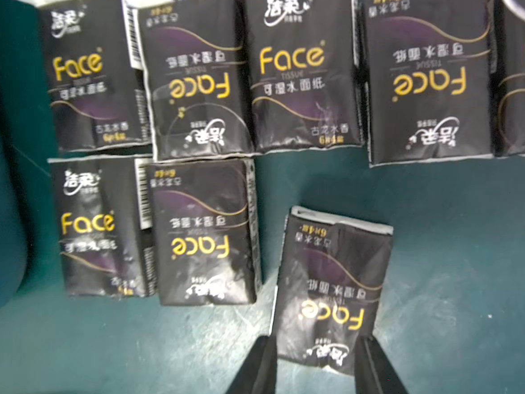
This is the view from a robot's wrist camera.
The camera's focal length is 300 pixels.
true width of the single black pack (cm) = 4
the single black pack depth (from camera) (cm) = 13
